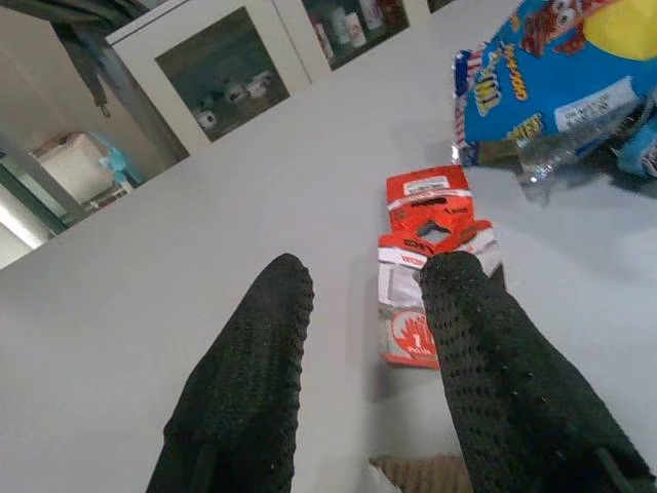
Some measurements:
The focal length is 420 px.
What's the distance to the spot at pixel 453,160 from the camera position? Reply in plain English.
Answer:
It's roughly 28.0 cm from the lens.
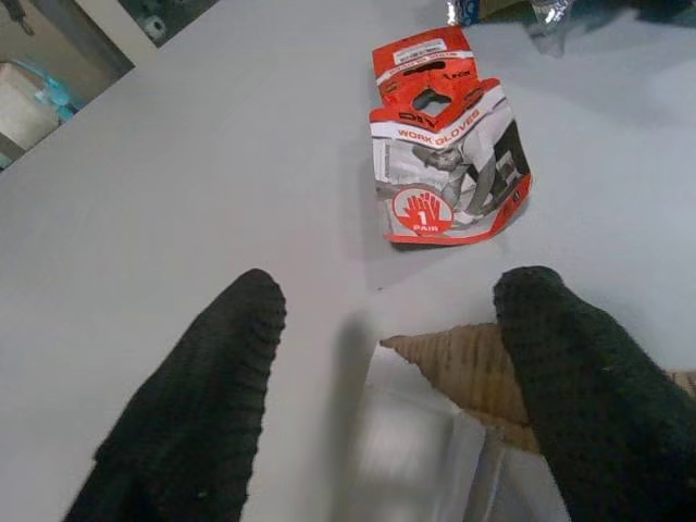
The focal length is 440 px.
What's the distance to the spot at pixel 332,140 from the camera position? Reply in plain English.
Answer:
It's roughly 23.9 cm from the lens.
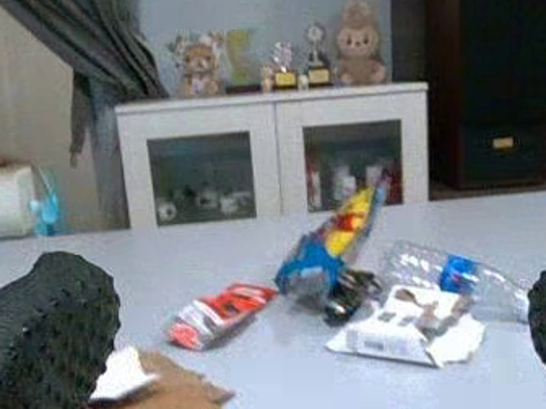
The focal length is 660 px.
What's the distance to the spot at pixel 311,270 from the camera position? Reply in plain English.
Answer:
It's roughly 61.1 cm from the lens.
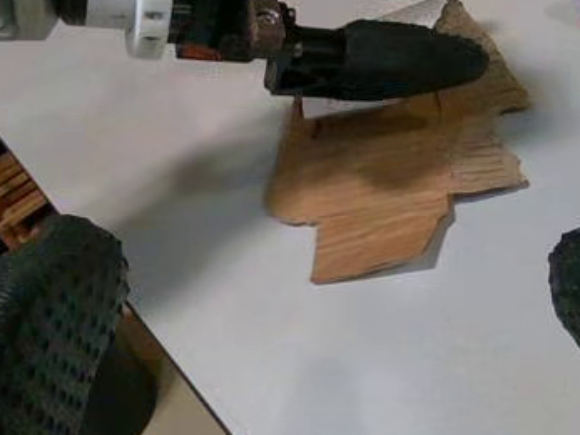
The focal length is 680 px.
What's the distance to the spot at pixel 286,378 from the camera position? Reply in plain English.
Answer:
It's roughly 19.7 cm from the lens.
